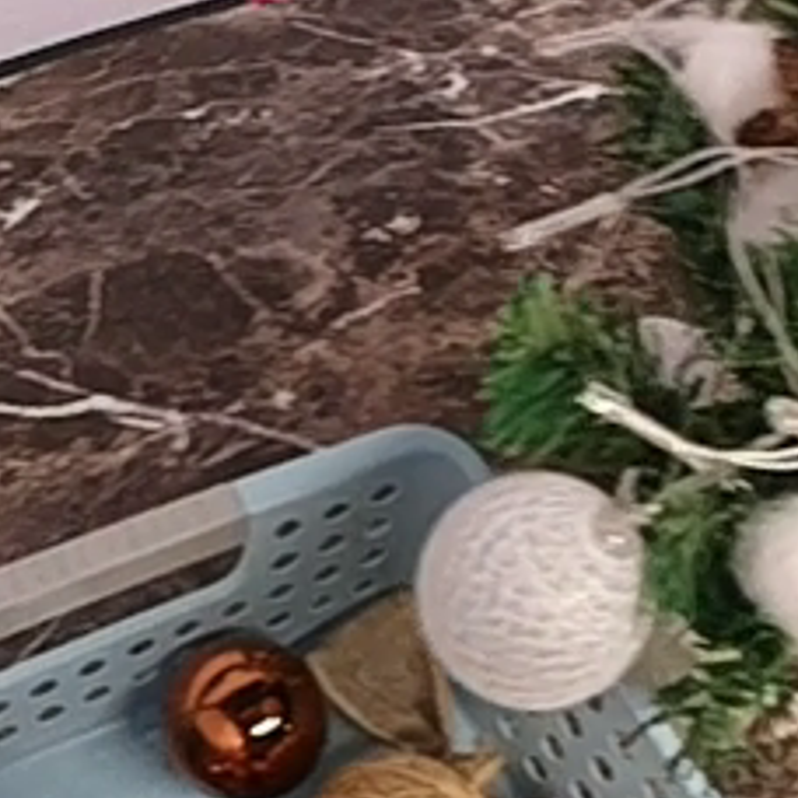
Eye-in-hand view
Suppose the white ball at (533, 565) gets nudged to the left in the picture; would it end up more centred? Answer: Yes
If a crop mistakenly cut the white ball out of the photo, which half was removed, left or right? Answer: Right
